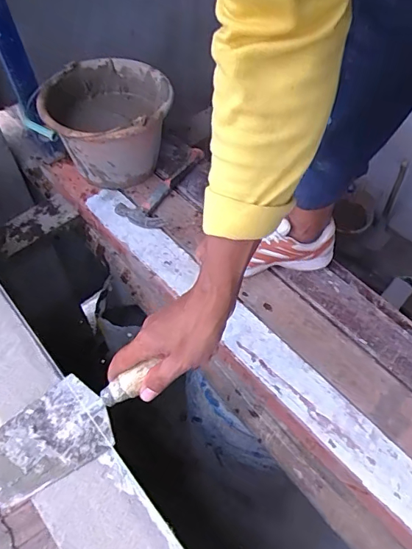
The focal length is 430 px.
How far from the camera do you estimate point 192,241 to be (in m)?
0.937

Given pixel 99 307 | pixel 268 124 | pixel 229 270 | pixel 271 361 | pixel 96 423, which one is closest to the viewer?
pixel 268 124

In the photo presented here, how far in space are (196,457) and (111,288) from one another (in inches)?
32.49

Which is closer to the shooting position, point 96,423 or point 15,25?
point 96,423

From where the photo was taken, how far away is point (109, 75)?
99.7cm

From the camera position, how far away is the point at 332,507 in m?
0.759

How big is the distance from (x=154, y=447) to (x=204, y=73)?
4.837 ft

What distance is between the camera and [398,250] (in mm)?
2348

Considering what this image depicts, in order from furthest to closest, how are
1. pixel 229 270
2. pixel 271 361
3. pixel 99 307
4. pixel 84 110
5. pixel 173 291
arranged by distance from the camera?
pixel 99 307 > pixel 84 110 > pixel 173 291 > pixel 271 361 > pixel 229 270

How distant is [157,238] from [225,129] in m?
0.583

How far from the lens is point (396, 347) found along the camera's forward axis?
2.704 feet

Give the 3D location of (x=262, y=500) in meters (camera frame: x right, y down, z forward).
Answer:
(0.232, 0.928, 1.779)

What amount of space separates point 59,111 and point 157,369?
0.731 meters

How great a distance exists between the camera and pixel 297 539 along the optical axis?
5.718ft

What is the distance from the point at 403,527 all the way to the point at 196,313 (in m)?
0.536

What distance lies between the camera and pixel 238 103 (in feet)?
1.151

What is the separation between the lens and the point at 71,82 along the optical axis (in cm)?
97.1

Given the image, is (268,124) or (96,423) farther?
(96,423)

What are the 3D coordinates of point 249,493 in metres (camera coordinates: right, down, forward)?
(0.180, 0.899, 1.774)

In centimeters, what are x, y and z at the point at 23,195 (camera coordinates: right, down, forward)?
(-59.8, -26.0, 141.9)

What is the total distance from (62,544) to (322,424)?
0.445 metres

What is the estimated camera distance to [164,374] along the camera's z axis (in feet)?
1.441

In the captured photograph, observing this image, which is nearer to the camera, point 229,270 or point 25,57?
point 229,270
